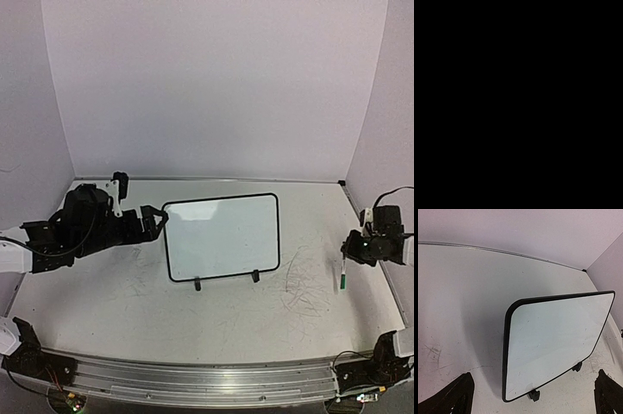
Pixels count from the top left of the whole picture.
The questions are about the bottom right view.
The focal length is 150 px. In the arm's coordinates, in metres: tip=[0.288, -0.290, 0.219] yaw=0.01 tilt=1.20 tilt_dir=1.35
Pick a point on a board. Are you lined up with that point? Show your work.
Board: pixel (555, 337)
Where the gripper would land if lowered vertically: (479, 395)
Gap right in the picture ≈ 0.081 m
Gap up in the picture ≈ 0.092 m
Picture right, in the arm's axes = (cos(yaw), sin(yaw)) = (cos(0.01), sin(0.01)) = (1.000, 0.010)
Picture up, in the arm's axes = (-sin(yaw), cos(yaw)) = (-0.010, 1.000)
Move = gap right · picture right + gap up · picture up = 0.081 · (1.000, 0.010) + 0.092 · (-0.010, 1.000) = (0.080, 0.093) m
Goal = tip + move = (0.288, -0.290) + (0.080, 0.093) = (0.368, -0.197) m
Length of the move = √(0.080² + 0.093²) = 0.123 m
Lined up (within 0.02 m)? 0.123 ≥ 0.02, so no
